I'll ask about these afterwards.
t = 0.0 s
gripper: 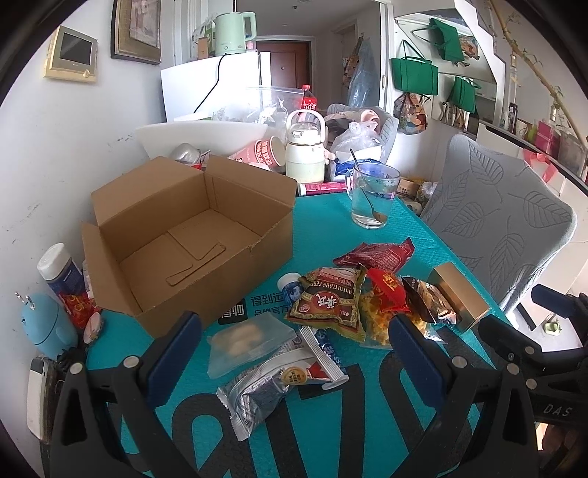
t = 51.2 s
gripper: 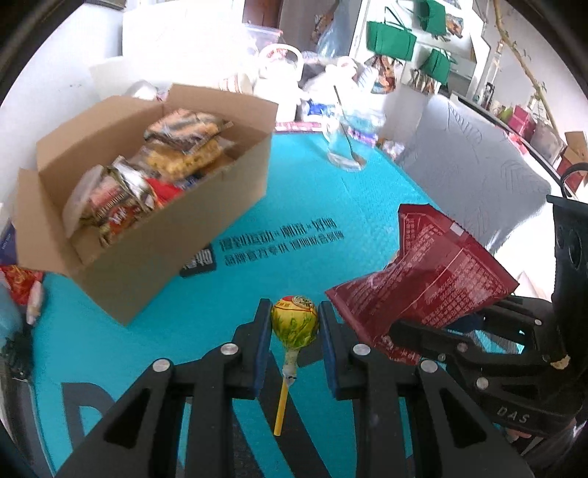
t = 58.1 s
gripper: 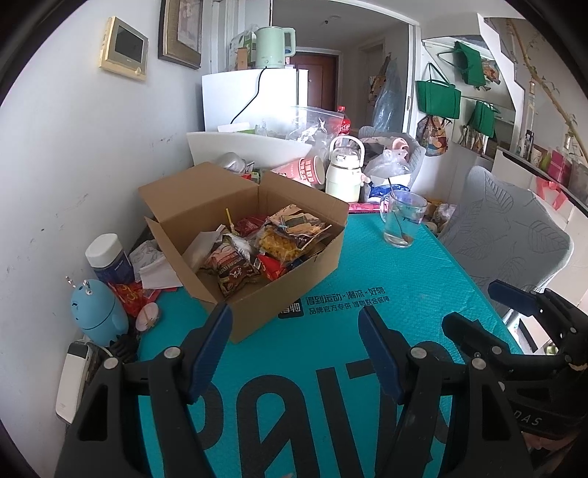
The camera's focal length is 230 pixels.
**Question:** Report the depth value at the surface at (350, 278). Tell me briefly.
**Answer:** Approximately 38.5cm.

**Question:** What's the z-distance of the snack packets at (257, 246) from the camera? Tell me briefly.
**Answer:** Roughly 39.0cm from the viewpoint.

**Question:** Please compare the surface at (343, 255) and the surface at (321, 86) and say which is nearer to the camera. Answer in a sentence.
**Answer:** That's the surface at (343, 255).

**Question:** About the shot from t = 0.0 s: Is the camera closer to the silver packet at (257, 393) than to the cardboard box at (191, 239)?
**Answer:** Yes

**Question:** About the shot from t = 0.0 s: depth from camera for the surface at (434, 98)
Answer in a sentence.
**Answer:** Its depth is about 152.6cm.

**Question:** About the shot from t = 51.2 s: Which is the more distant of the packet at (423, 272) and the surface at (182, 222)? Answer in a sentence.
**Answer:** I'd go with the surface at (182, 222).

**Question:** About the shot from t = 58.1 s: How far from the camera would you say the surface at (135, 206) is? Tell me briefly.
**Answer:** Somewhere near 49.9cm.

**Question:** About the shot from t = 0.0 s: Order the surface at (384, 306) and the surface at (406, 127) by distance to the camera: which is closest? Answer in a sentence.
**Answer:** That would be the surface at (384, 306).

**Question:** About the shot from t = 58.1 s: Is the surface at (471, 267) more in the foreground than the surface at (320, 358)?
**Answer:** No

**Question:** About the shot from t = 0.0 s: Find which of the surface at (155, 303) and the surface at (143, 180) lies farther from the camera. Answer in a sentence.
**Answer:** The surface at (143, 180) is further away.

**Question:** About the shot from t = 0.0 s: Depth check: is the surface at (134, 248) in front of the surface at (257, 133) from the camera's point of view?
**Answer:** Yes

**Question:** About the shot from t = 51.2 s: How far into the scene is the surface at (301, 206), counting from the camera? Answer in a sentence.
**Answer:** It's about 28.0cm away.

